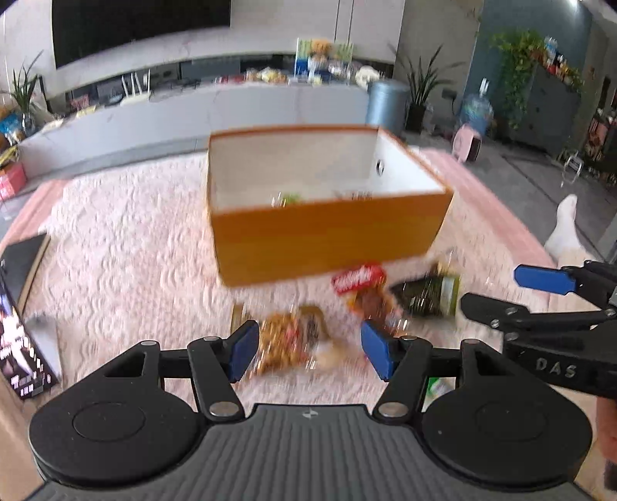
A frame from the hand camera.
In this picture, how far from the camera is the dark green packet at (x=428, y=296)? In cm, please. Tell me briefly. About 31.0 centimetres.
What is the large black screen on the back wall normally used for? It is normally used for watching videos or showing pictures.
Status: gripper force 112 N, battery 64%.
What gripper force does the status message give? 112 N
how far away is the open orange box at (x=328, y=239) from the spot at (x=242, y=382)
In cm, please. Tell me briefly. Straight line: 17.2 centimetres.
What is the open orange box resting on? The open orange box is resting on a table with a pale patterned cover.
What distance separates the open orange box at (x=328, y=239) from the camera? In cm, please. Tell me briefly. Close to 31.0 centimetres.
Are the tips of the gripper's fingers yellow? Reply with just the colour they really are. Blue
